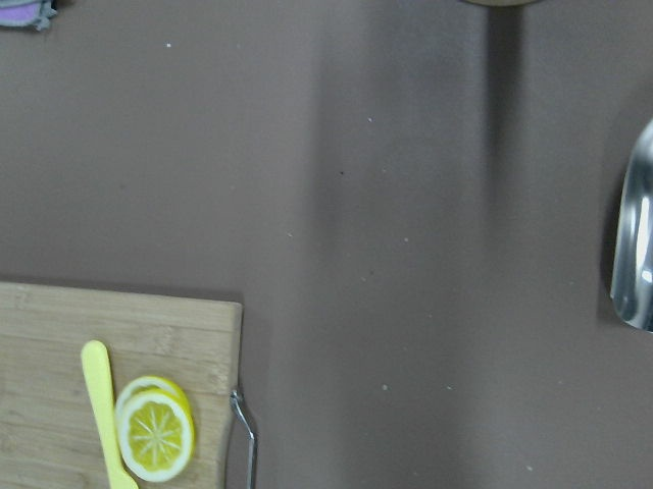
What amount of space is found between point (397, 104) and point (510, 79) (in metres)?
0.078

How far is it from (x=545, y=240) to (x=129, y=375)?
0.312m

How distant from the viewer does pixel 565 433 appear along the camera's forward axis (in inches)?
11.77

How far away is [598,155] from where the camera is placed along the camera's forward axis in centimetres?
30.9

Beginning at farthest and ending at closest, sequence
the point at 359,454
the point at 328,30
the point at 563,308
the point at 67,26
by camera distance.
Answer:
the point at 67,26 > the point at 328,30 > the point at 359,454 > the point at 563,308

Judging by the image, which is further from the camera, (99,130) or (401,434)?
(99,130)

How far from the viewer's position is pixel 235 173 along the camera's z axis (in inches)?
14.40

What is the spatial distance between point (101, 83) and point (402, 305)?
312 mm

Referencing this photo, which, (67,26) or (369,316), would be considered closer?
(369,316)

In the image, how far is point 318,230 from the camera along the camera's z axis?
1.136 feet

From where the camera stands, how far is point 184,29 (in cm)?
38.7

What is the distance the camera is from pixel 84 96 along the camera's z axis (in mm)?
404

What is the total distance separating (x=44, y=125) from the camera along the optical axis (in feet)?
1.349

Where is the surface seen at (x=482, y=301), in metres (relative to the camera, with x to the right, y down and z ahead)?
(0.104, 0.039, 0.317)

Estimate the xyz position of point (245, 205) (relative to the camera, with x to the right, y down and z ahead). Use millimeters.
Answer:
(-63, -29, 362)

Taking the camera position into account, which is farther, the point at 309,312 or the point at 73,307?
the point at 73,307

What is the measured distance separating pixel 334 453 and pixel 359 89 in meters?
0.263

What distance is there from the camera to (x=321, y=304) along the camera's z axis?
1.120 ft

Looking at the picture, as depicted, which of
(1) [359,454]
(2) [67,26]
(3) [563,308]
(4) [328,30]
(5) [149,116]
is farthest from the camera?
(2) [67,26]

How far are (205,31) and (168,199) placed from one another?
14.0 cm

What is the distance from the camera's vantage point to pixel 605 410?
295 millimetres

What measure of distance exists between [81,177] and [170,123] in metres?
0.093

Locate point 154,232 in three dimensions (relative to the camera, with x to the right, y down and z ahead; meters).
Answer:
(-0.139, -0.008, 0.378)
